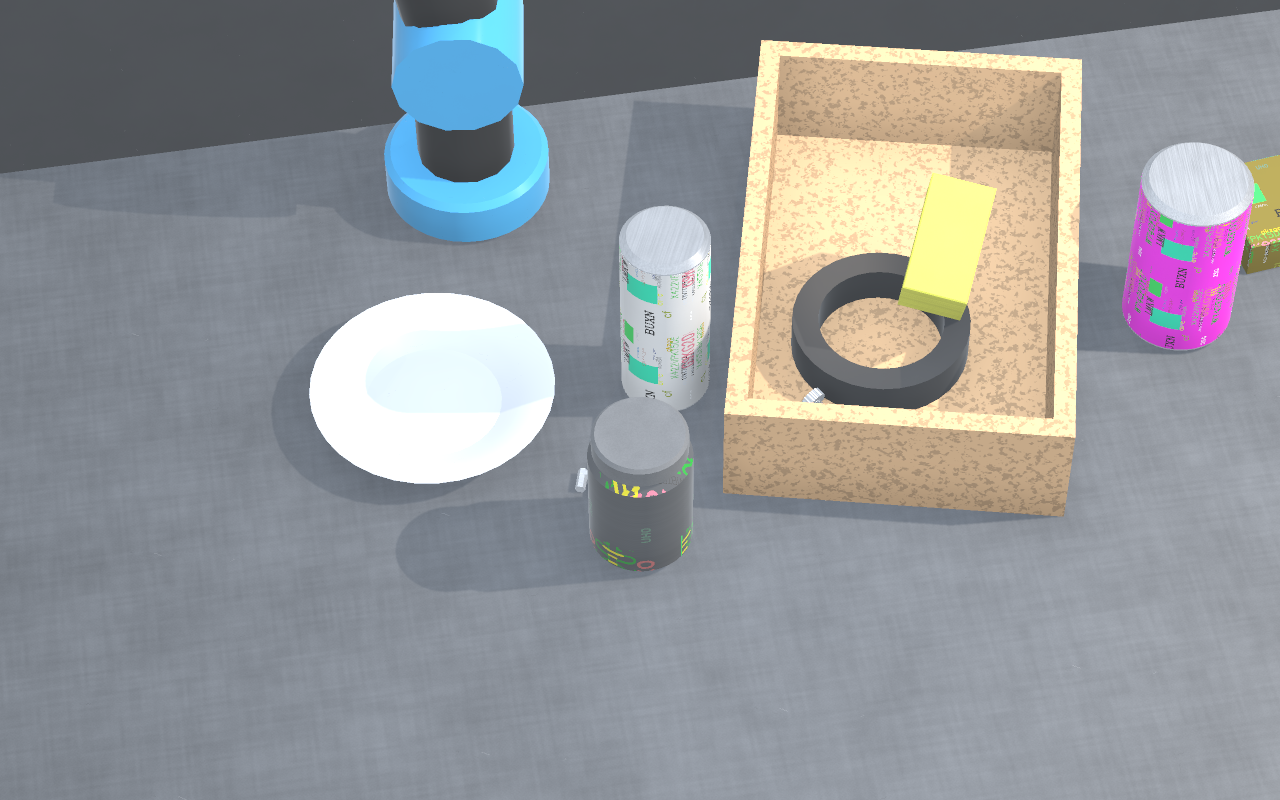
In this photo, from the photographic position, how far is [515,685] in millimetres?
1941

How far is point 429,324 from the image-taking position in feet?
6.869

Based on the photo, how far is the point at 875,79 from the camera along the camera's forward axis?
7.066ft

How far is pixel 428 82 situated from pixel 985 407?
38.5 cm

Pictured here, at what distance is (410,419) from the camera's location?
6.748ft

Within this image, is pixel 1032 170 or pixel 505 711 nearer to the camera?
pixel 505 711

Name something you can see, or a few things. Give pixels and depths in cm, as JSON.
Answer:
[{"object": "plate", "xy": [432, 388], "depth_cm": 207.2}]

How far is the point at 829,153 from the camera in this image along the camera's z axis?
2191 mm

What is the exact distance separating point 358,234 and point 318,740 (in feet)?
1.235

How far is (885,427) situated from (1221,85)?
418mm

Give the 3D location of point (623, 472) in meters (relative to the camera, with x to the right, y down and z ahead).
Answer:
(-0.009, 0.040, 1.916)

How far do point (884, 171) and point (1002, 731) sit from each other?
423 mm

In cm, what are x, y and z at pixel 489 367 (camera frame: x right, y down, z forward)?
(-9.1, -2.0, 208.1)

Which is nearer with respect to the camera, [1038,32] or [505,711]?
[505,711]

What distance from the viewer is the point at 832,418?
1964 millimetres

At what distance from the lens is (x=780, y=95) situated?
2173 mm

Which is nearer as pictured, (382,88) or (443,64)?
(443,64)

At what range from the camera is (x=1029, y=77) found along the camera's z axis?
2140mm
